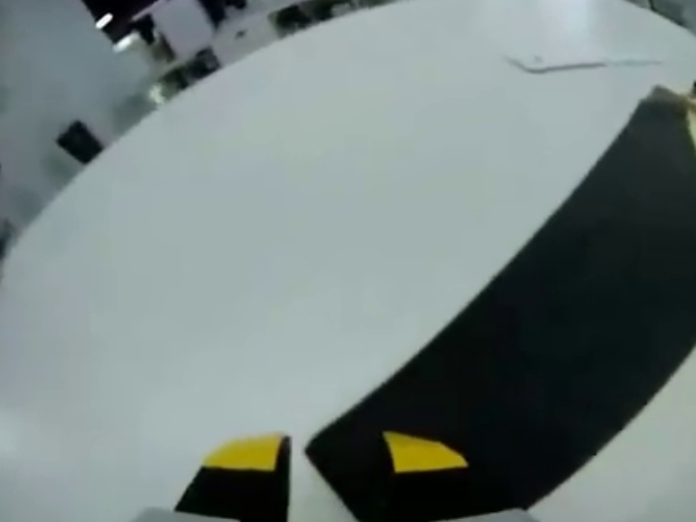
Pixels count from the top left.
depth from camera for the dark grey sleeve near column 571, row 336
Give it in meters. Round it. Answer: ~0.13 meters
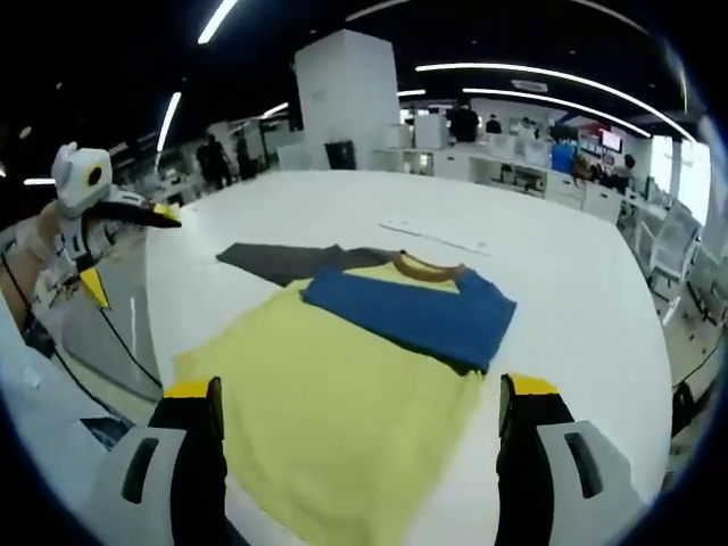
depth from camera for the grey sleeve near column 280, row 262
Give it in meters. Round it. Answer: ~0.49 meters
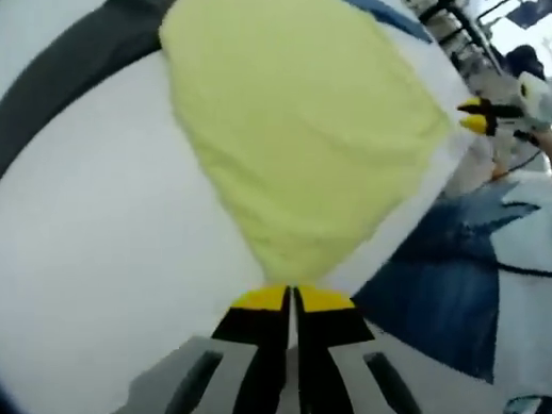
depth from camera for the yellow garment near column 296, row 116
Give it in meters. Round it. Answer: ~0.18 meters
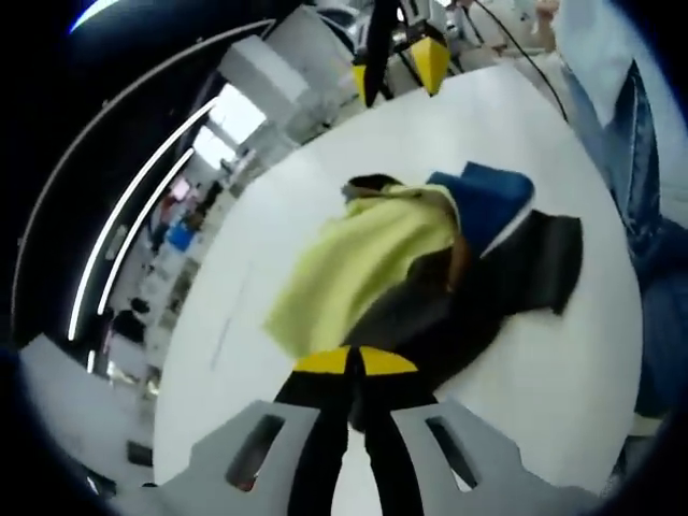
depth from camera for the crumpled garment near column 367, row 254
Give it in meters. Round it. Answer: ~0.15 meters
